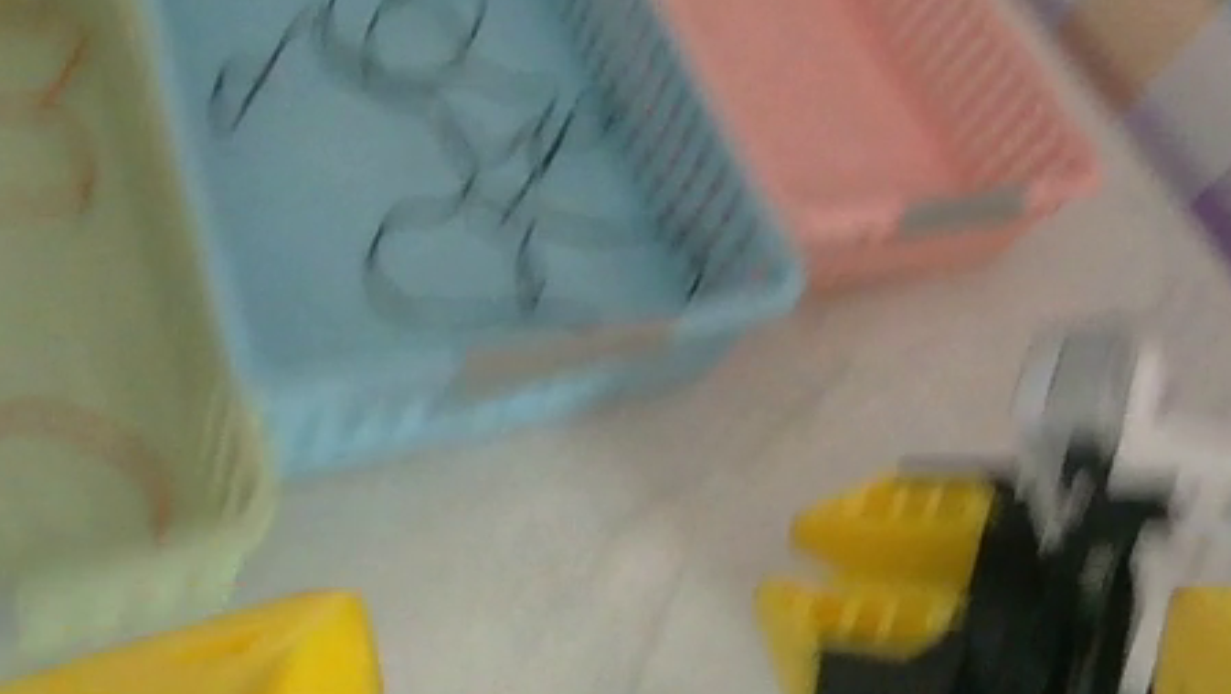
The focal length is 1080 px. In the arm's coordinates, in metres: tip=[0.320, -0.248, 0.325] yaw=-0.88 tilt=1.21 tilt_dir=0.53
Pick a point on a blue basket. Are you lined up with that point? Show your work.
Blue basket: pixel (483, 220)
Going straight down, the gripper lands: below the picture
Gap right in the picture: about -0.006 m
Gap up in the picture: about 0.288 m
Picture right, in the arm's axes = (cos(yaw), sin(yaw)) = (cos(-0.88), sin(-0.88)) = (0.637, -0.771)
Picture up, in the arm's axes = (-sin(yaw), cos(yaw)) = (0.771, 0.637)
Move = gap right * picture right + gap up * picture up = -0.006 * (0.637, -0.771) + 0.288 * (0.771, 0.637) = (0.218, 0.188) m
Goal = tip + move = (0.320, -0.248) + (0.218, 0.188) = (0.538, -0.060) m
Distance to move = sqrt(0.218^2 + 0.188^2) = 0.288 m
Lined up (within 0.02 m)? 0.288 >= 0.02, so no
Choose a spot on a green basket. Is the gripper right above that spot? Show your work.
Green basket: pixel (80, 467)
Going straight down, the gripper lands: below the picture
Gap right in the picture: about -0.117 m
Gap up in the picture: about 0.144 m
Picture right, in the arm's axes = (cos(yaw), sin(yaw)) = (cos(-0.88), sin(-0.88)) = (0.637, -0.771)
Picture up, in the arm's axes = (-sin(yaw), cos(yaw)) = (0.771, 0.637)
Move = gap right * picture right + gap up * picture up = -0.117 * (0.637, -0.771) + 0.144 * (0.771, 0.637) = (0.036, 0.182) m
Goal = tip + move = (0.320, -0.248) + (0.036, 0.182) = (0.356, -0.066) m
Distance to move = sqrt(0.036^2 + 0.182^2) = 0.186 m
Lined up (within 0.02 m)? 0.186 >= 0.02, so no
